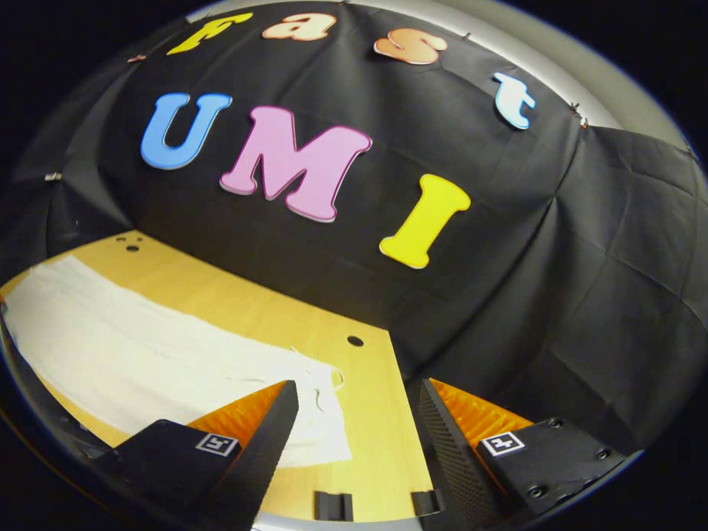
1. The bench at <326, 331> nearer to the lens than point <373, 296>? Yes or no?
Yes.
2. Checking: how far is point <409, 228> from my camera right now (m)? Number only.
0.756
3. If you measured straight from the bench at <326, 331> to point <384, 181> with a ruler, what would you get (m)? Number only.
0.548
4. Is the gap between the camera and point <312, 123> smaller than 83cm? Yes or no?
Yes.
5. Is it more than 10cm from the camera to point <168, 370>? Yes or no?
Yes.
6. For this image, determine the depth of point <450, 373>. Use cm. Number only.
83.6
